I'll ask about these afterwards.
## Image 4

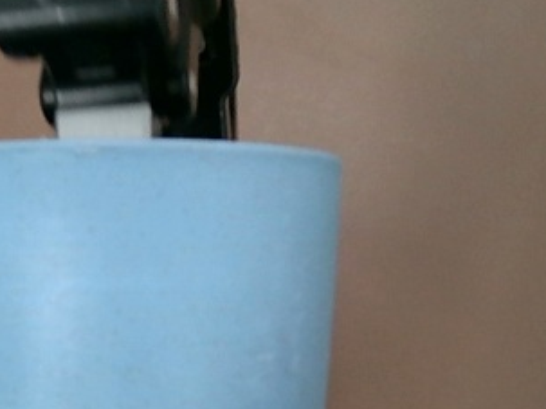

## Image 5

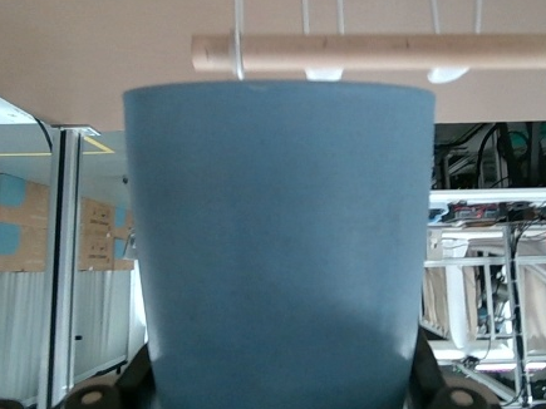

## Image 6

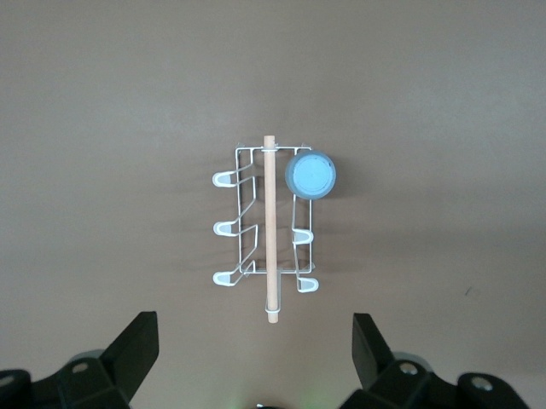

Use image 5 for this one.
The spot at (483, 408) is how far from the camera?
4.2 inches

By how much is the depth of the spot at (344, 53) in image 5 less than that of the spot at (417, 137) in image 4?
19.1 inches

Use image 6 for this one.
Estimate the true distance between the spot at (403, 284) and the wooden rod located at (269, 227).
13.1 inches

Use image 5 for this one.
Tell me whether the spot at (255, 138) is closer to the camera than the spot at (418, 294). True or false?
true

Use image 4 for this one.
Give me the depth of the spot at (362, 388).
23.1 inches

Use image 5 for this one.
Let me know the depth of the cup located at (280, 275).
3.9 inches

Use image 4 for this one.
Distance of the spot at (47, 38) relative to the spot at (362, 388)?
20.8 inches

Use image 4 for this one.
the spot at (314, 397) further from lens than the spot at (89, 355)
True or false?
true

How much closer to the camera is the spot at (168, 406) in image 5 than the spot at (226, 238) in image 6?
19.3 inches

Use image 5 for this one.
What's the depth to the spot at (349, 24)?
19.9 inches

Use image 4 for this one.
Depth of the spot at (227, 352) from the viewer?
3.8 inches

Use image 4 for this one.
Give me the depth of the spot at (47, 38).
3.9 inches

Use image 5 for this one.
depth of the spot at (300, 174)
3.7 inches

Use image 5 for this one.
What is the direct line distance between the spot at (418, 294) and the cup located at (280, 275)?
1.6 inches

